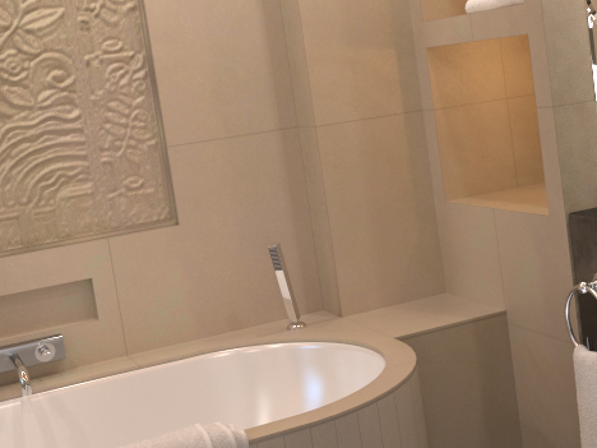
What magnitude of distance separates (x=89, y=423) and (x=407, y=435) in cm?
98

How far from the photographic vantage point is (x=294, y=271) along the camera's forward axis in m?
3.64

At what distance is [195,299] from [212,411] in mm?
369

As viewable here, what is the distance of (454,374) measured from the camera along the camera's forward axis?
327 cm

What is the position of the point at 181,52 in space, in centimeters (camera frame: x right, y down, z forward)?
(-35, -52, 346)

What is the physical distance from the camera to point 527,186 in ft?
11.9

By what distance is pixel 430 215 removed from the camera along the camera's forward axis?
3623 millimetres

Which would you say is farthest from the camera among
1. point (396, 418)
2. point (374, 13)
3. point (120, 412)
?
point (374, 13)

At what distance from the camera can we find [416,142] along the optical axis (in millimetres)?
3584

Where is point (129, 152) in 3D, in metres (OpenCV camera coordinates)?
(-0.50, -0.21, 3.46)

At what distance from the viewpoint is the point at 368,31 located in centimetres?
350

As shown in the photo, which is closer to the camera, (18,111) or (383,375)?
(383,375)

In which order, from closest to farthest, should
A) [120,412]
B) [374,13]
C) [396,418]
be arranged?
1. [396,418]
2. [120,412]
3. [374,13]

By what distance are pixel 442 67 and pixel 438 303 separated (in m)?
0.74

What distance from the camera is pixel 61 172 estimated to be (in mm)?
3393

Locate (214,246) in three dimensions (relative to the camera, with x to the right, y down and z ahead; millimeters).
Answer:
(-255, 70, 3543)

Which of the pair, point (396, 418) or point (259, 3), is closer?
point (396, 418)

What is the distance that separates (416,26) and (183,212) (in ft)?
3.04

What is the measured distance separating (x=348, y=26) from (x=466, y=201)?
2.14ft

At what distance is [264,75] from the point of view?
11.7 feet

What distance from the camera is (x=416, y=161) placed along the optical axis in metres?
3.59

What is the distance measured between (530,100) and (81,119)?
1.41 meters

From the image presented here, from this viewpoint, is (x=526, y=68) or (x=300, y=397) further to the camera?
(x=526, y=68)
